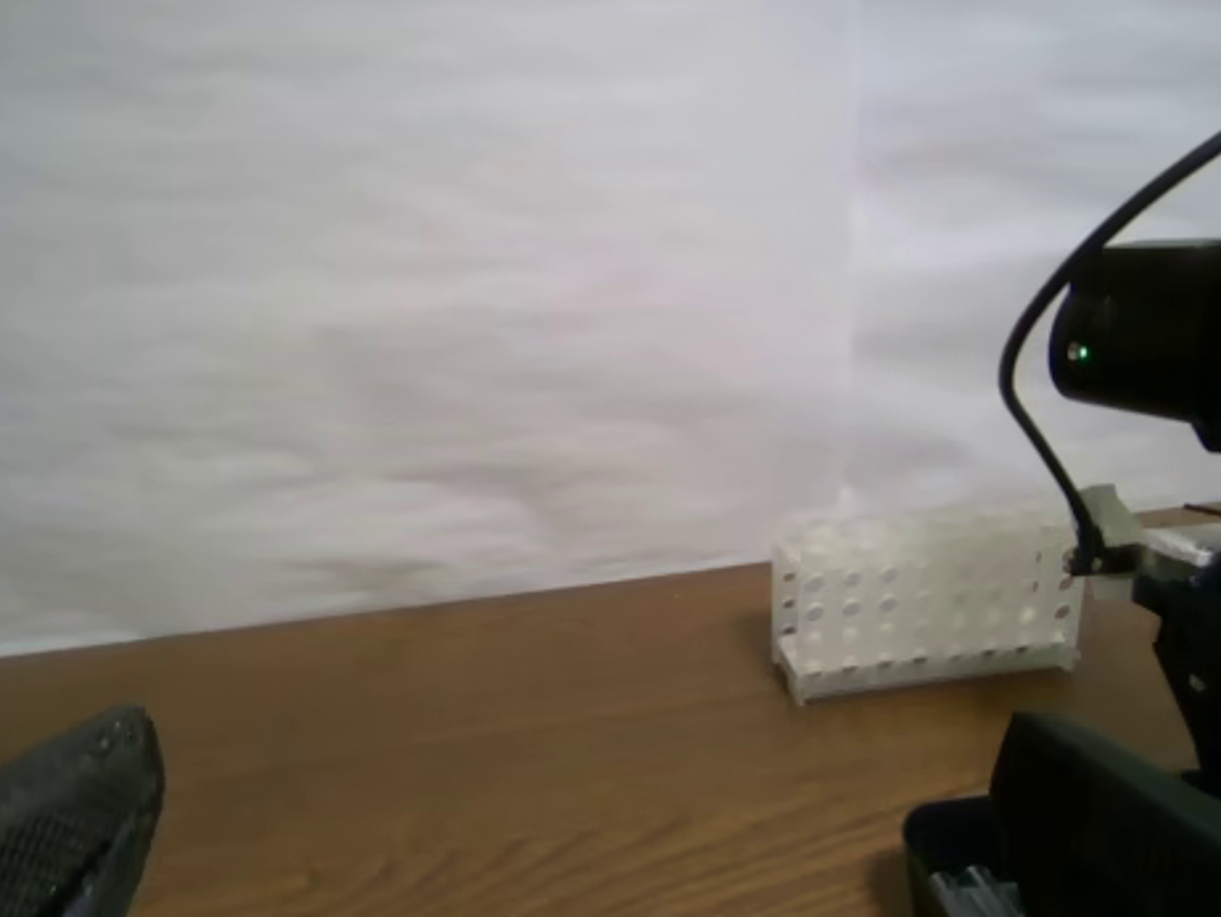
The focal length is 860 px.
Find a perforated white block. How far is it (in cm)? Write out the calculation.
Location: (926, 601)
Edges: (915, 512), (936, 680)
Apparent span = √((936 − 915)² + (680 − 512)²) = 169 px
Real span ≈ 10.4 cm
Distance from the camera = focal length × real span ÷ apparent span = 860 × 10.4 ÷ 169 = 52.9 cm
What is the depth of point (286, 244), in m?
0.568
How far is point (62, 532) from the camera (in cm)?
61.2
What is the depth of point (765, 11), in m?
0.560
